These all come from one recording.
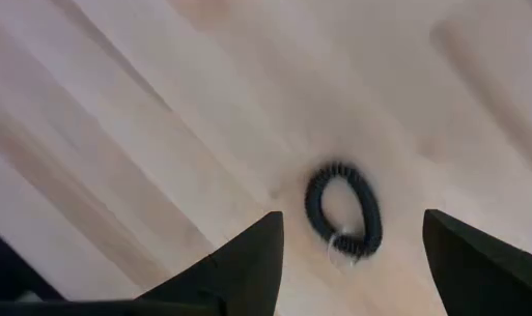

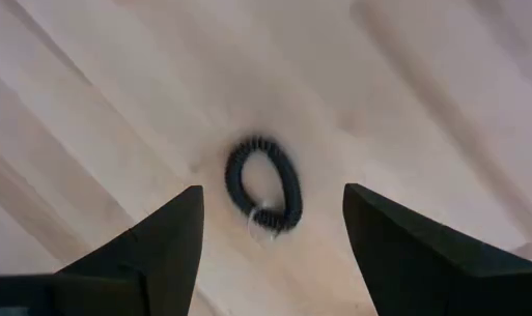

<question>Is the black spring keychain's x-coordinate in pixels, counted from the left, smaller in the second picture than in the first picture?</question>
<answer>yes</answer>
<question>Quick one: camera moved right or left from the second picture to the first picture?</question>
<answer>left</answer>
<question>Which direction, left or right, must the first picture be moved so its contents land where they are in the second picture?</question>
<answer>left</answer>
